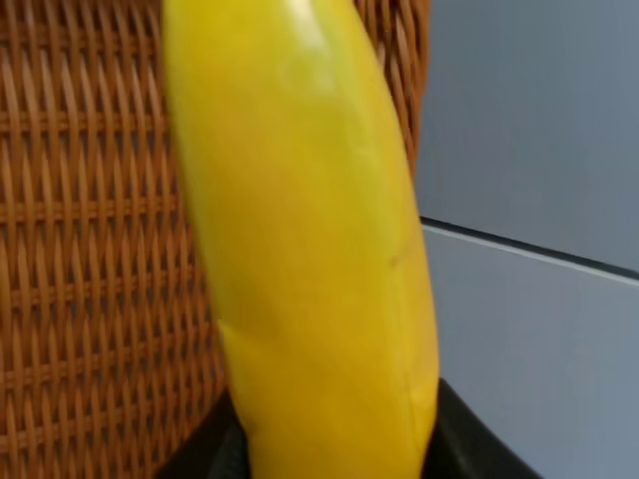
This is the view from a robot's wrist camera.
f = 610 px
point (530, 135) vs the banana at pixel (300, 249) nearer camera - the banana at pixel (300, 249)
